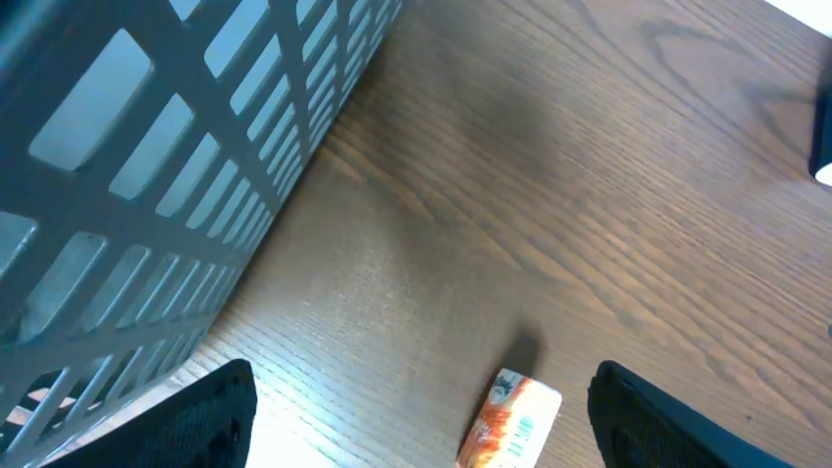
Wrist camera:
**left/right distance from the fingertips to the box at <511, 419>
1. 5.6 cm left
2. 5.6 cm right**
2

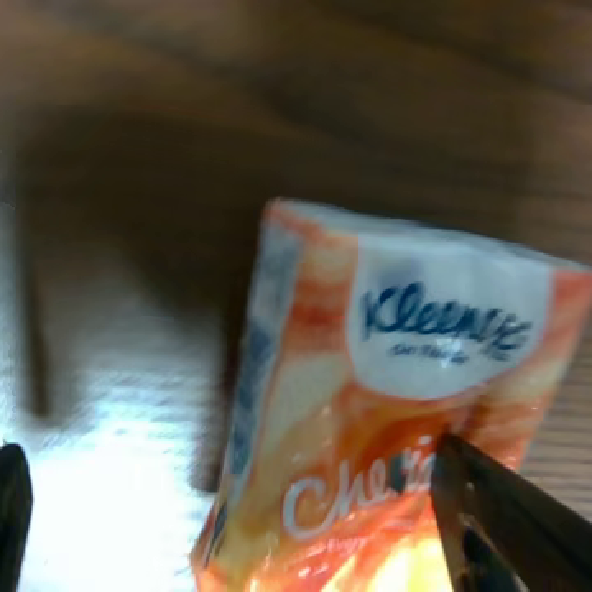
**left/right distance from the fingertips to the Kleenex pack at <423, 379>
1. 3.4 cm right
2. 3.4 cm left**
1

